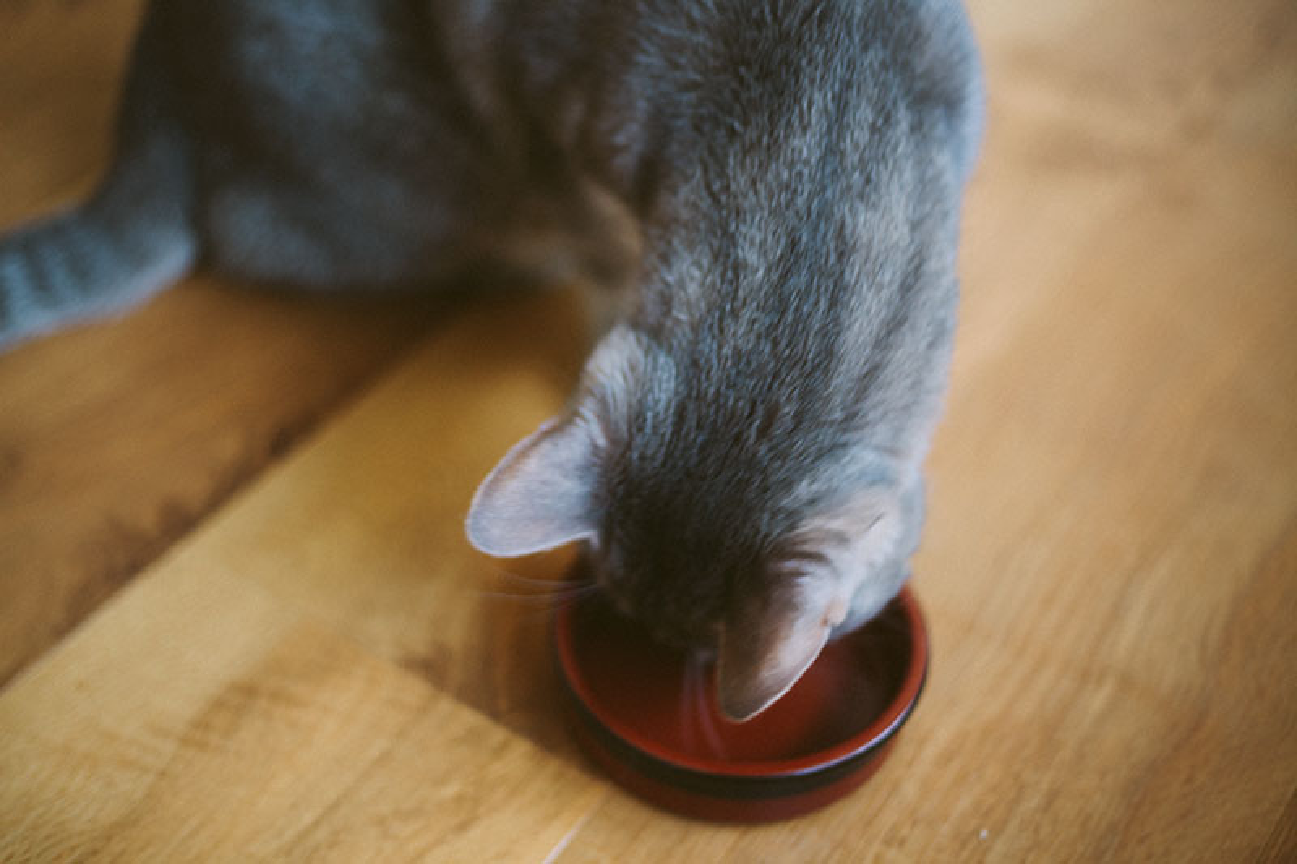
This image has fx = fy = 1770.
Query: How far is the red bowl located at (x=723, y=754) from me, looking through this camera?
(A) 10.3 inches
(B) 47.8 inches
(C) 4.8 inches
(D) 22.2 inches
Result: D
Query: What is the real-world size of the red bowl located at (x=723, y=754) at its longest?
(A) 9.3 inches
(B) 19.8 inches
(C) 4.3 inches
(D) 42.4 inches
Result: C
